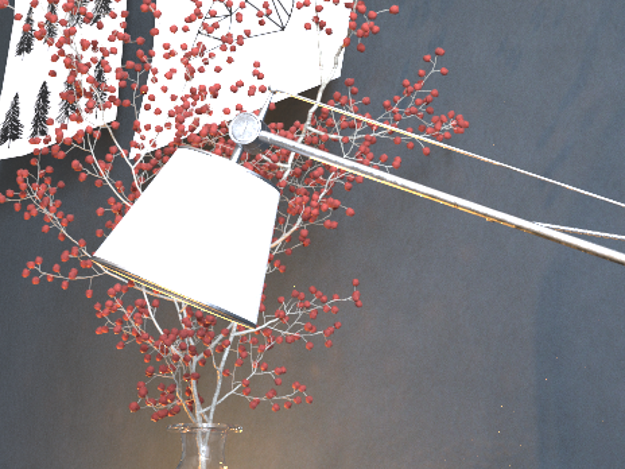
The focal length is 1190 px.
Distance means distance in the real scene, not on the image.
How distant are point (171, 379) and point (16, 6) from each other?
0.83 metres

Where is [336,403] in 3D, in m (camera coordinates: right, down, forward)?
(0.03, 0.21, 1.47)

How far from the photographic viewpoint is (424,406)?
4.44 feet

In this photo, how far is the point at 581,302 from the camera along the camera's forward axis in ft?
3.96

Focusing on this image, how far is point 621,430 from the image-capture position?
3.75 feet

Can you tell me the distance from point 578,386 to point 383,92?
0.50m

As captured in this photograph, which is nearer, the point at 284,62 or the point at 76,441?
the point at 284,62

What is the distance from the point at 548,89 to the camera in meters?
1.29

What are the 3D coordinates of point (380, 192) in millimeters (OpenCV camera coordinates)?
(85, -53, 1481)

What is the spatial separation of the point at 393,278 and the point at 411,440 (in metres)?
0.20

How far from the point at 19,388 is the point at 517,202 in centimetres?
113

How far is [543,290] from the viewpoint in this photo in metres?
1.25

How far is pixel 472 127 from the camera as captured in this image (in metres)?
1.38

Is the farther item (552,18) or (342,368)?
(342,368)

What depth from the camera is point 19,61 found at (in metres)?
2.14

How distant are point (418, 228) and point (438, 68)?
20cm

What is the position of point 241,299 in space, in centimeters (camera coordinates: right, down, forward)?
(-4, 4, 77)

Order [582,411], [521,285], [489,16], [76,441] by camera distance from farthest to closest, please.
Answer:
[76,441] > [489,16] > [521,285] > [582,411]

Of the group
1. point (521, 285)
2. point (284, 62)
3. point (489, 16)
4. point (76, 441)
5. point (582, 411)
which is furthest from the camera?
point (76, 441)

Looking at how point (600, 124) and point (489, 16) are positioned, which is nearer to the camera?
point (600, 124)

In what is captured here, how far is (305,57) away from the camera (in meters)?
1.46

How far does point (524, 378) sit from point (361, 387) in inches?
10.1

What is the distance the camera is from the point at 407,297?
1.41 m
